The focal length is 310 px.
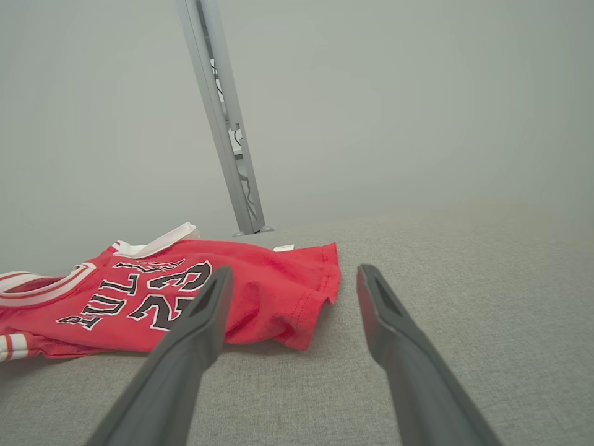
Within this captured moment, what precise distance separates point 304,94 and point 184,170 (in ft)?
1.07

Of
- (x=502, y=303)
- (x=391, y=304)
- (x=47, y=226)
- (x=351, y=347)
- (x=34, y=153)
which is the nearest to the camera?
(x=391, y=304)

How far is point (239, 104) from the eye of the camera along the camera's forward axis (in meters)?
0.69

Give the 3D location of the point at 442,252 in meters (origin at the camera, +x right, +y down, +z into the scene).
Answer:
(0.160, 0.033, 0.340)

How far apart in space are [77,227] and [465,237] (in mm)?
880

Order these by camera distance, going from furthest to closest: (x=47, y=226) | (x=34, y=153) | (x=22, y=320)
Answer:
(x=47, y=226) > (x=34, y=153) > (x=22, y=320)

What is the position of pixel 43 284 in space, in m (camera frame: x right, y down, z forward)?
(-0.301, 0.072, 0.346)

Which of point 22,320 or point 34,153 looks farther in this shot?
point 34,153

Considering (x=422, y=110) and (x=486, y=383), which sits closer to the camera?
(x=486, y=383)

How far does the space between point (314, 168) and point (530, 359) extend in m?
0.60

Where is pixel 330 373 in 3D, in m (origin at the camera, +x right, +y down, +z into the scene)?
(0.024, 0.108, 0.212)

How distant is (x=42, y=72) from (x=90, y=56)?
115 mm

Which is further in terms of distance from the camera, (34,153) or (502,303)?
(34,153)

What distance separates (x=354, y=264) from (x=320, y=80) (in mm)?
480

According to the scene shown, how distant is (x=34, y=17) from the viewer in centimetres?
60.3

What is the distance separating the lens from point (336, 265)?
32.7 cm

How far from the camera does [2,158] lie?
706 millimetres

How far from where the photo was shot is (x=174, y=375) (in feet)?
0.21

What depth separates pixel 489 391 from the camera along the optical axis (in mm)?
185

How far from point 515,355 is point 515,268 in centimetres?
11.9

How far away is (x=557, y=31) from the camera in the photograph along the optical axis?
63.1cm

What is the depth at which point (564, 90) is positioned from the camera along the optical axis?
67.5cm

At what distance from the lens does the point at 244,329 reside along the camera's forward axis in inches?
9.08
